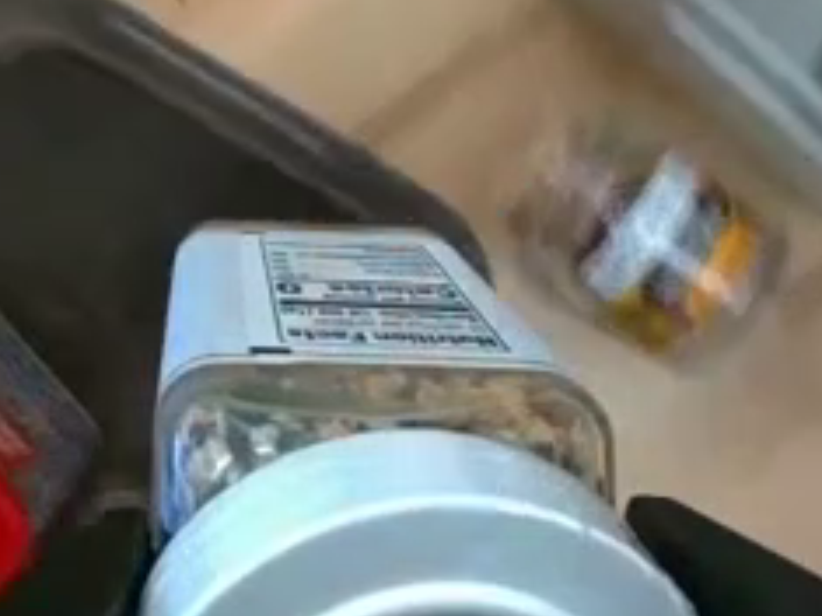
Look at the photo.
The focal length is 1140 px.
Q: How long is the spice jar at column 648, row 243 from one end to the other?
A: ~5.6 centimetres
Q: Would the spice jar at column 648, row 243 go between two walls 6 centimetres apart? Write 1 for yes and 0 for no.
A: 1
